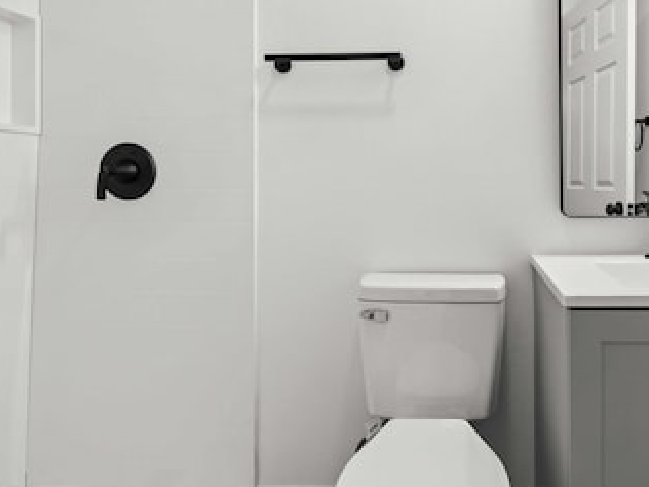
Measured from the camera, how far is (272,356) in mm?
2139

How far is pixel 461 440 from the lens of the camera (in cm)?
153

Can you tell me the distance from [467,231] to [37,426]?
4.53ft

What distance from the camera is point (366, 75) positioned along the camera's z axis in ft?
6.69

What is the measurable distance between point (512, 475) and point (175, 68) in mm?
1539

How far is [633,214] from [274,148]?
1.05 m

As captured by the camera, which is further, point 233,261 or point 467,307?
point 233,261

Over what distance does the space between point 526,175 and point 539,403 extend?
2.12 ft

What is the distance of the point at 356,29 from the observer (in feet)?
6.71

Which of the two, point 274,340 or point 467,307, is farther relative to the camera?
point 274,340

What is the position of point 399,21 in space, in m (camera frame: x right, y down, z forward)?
(0.22, -0.64, 2.02)

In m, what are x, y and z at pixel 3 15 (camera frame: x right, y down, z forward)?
(-0.87, -0.63, 2.12)

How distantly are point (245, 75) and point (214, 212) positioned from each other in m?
0.41

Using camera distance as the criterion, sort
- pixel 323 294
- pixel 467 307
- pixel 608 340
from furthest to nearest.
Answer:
pixel 323 294 → pixel 467 307 → pixel 608 340

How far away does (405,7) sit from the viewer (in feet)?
6.61

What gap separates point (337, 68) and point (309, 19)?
0.17 meters

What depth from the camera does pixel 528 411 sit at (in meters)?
2.00

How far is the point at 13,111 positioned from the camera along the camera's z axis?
2.19 m

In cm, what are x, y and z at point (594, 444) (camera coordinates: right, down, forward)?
(51, 39, 129)

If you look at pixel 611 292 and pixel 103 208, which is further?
pixel 103 208

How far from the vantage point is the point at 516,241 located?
1985mm

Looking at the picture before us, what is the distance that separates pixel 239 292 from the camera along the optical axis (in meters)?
2.13

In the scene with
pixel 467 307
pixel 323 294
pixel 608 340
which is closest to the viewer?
pixel 608 340
